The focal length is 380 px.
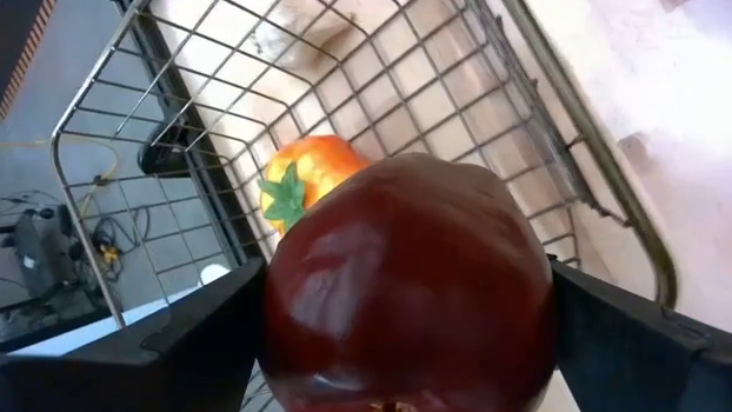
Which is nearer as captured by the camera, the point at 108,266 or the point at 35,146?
the point at 108,266

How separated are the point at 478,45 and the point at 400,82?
53 mm

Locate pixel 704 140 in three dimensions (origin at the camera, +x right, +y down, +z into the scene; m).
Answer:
(0.161, -0.031, 0.179)

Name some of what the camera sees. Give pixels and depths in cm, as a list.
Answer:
- green stem (286, 197): 23.1 cm
- dark red apple (407, 281): 7.3 cm

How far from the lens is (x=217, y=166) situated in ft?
1.12

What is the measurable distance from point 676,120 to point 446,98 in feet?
0.39

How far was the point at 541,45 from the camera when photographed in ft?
0.33

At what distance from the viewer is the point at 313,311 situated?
0.250ft

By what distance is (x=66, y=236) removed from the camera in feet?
8.14

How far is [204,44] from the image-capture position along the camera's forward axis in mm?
338

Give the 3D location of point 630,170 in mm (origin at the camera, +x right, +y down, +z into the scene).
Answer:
(137, -19, 195)

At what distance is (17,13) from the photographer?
2348 mm

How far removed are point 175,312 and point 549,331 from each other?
7.7 cm

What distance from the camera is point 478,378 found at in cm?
7.3

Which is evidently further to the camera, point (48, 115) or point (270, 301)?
point (48, 115)

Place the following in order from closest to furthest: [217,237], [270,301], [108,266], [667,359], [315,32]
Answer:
[667,359]
[270,301]
[315,32]
[217,237]
[108,266]

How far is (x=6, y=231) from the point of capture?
2.59 m

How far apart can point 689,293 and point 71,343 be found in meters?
1.54
